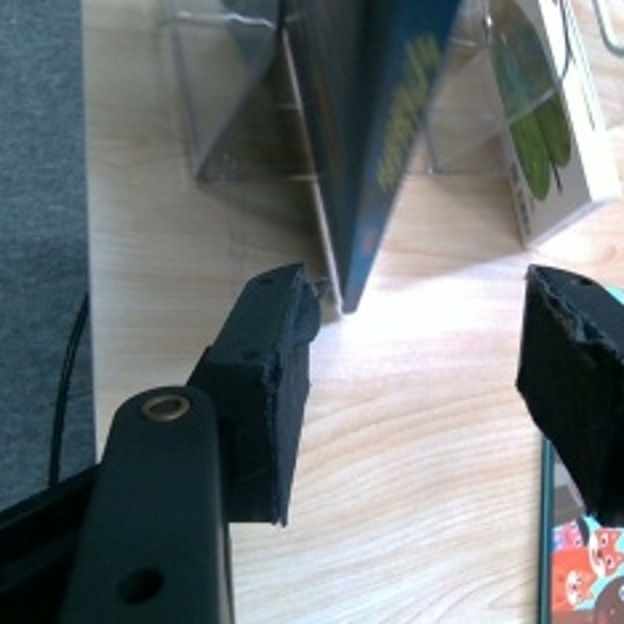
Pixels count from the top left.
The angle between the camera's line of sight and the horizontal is 66 deg.
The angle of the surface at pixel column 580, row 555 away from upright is 85 deg.
